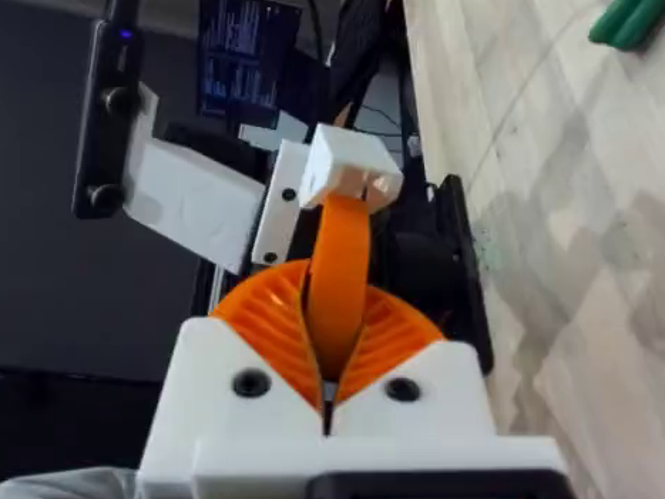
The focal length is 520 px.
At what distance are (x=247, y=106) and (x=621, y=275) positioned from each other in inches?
93.23

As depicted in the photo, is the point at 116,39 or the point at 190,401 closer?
the point at 190,401

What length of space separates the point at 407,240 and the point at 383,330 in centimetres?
29.1

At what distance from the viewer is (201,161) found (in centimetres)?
31.9

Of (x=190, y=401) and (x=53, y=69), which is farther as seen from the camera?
(x=53, y=69)

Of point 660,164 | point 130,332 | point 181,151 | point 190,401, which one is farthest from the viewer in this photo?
point 130,332

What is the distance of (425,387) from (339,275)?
4.7 cm

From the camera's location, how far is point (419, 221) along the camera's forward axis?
0.59 m

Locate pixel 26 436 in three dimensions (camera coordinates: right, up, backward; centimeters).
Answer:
(-115.9, -71.0, -193.6)

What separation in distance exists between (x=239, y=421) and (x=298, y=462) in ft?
0.09

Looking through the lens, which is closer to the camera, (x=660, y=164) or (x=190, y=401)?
(x=190, y=401)

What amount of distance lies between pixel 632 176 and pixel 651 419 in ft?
0.42

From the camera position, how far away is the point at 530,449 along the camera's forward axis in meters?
0.11

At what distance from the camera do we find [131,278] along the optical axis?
7.665 feet

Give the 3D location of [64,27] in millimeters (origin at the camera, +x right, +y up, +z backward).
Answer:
(-1441, 1193, -2719)

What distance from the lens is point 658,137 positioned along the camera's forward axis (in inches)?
10.96

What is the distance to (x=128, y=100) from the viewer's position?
309 mm

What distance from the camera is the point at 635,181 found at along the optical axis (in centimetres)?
28.9

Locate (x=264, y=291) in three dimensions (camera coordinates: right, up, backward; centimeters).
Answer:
(-2.3, -1.4, -17.3)

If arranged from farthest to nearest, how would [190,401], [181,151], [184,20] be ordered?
[184,20], [181,151], [190,401]

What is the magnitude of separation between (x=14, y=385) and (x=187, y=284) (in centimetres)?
78.6

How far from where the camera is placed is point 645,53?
0.972ft

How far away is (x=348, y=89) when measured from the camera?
1178 millimetres
